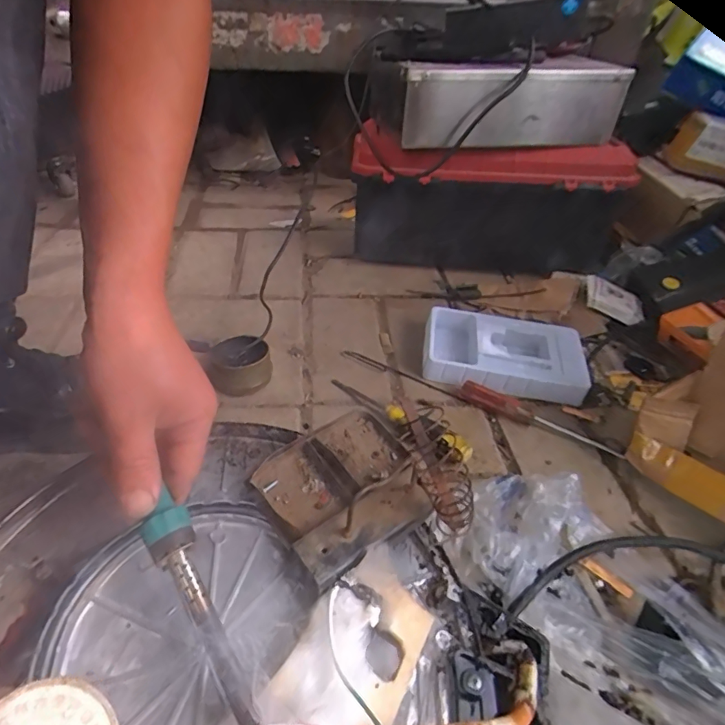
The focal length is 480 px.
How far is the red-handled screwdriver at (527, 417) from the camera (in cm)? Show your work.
Opposite edges: (457, 390), (624, 456)
True span across the line of sight ≈ 18.8 cm
Span in pixels = sqrt((624 - 457)^2 + (456 - 390)^2) = 180 px
Distance from the camera = focal length * true span / span in pixels = 480 * 18.8 / 180 = 50.1 cm
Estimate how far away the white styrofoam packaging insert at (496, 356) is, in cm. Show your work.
Opposite edges: (423, 344), (589, 370)
True span across the line of sight ≈ 20.0 cm
Span in pixels = sqrt((589 - 423)^2 + (370 - 344)^2) = 168 px
Distance from the camera = focal length * true span / span in pixels = 480 * 20.0 / 168 = 57.1 cm
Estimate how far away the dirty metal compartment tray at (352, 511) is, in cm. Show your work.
Opposite edges: (282, 526), (405, 447)
True span across the line of sight ≈ 10.6 cm
Span in pixels = sqrt((405 - 282)^2 + (526 - 447)^2) = 146 px
Distance from the camera = focal length * true span / span in pixels = 480 * 10.6 / 146 = 34.8 cm
